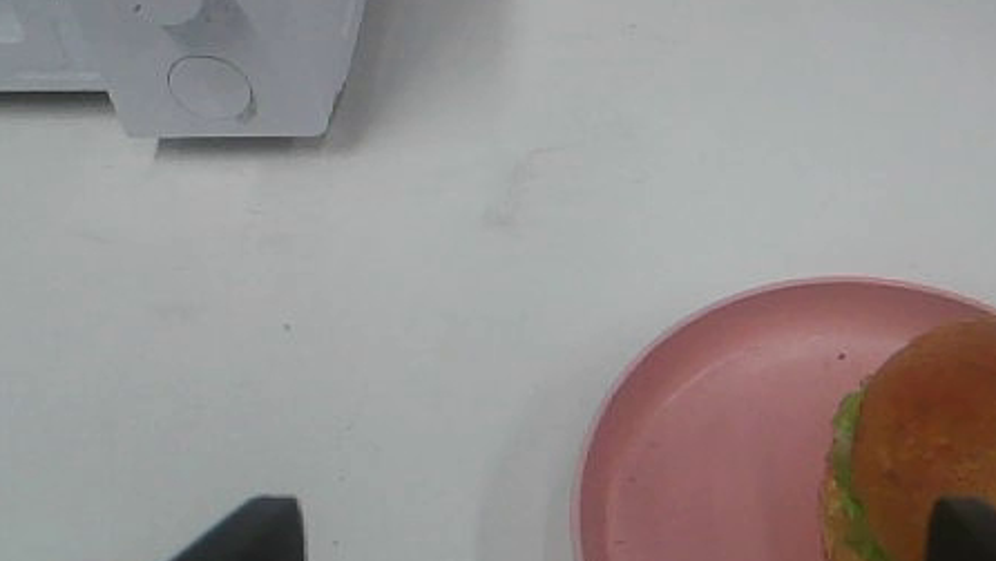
How far away does the round button @ x=208, y=86 sit from the point where this was shot (centimetres)? A rough figure will do. Return JSON.
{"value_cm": 50}

how wide would u say the round button @ x=208, y=86 is
Report lengths in centimetres. A rough figure will do. Return JSON.
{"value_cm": 4}

